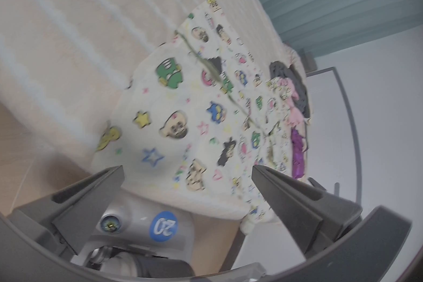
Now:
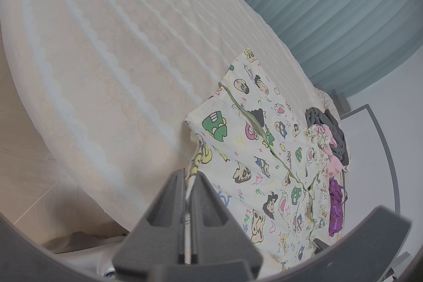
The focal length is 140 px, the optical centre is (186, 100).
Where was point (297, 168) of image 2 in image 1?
[257, 114]
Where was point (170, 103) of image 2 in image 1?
[121, 52]
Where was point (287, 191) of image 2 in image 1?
[246, 135]
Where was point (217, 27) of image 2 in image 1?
out of view
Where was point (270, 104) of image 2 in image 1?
[231, 53]
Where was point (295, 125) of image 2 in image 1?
[257, 76]
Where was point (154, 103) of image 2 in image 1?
[105, 53]
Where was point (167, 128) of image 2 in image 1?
[120, 76]
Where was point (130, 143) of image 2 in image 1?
[84, 95]
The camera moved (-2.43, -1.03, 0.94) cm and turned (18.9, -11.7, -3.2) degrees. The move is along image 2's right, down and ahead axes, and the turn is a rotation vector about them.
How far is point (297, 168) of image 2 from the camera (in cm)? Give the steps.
Same point in image 1: (257, 114)
Lens distortion: too large to triangulate
Estimated depth ≈ 28.8 cm
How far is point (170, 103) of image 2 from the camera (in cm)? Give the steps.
Same point in image 1: (121, 52)
Lens distortion: too large to triangulate
Estimated depth ≈ 18.7 cm
